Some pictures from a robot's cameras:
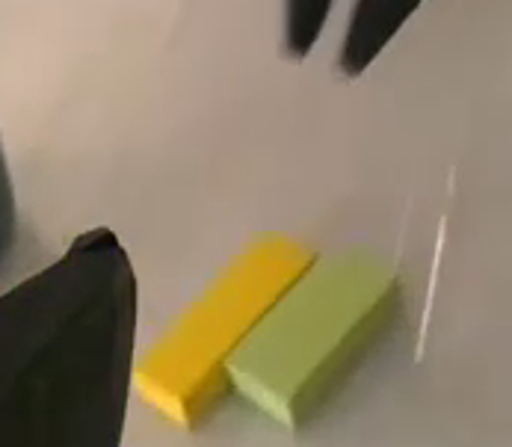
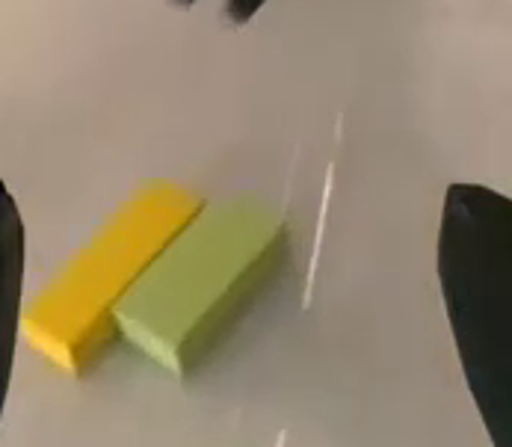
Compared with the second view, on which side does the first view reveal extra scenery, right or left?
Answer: Left.
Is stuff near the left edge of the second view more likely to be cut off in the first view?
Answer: No.
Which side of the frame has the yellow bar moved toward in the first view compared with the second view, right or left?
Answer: Right.
